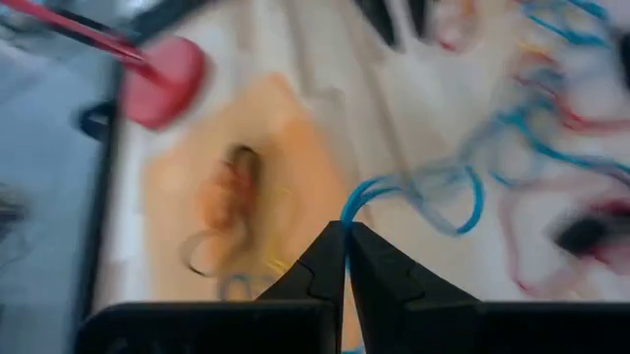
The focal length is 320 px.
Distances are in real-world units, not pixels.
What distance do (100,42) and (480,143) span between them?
1.541 ft

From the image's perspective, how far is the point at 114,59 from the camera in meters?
0.557

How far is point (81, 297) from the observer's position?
0.384 meters

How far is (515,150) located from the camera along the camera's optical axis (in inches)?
9.83

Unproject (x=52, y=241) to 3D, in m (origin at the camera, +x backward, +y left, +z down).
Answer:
(-1.988, 1.672, 0.387)

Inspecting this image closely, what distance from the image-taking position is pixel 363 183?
295mm

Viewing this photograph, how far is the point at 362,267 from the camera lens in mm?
83

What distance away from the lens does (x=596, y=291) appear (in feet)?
0.660

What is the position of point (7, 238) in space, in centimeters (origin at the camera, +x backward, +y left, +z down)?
(-221.3, 217.5, 41.0)

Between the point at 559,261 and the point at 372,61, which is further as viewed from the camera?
the point at 372,61

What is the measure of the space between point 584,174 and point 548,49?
0.113m

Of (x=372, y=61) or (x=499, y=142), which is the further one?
(x=372, y=61)

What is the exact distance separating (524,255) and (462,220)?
0.047 m

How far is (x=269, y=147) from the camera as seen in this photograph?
358mm

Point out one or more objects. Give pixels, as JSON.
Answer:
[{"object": "thin blue rubber band", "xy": [432, 192]}]

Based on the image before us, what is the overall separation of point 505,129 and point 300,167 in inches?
7.37

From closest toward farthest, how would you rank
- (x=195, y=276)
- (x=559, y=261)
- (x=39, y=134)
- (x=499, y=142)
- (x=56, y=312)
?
(x=559, y=261) < (x=499, y=142) < (x=195, y=276) < (x=56, y=312) < (x=39, y=134)

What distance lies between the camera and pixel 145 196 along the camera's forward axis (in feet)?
1.380
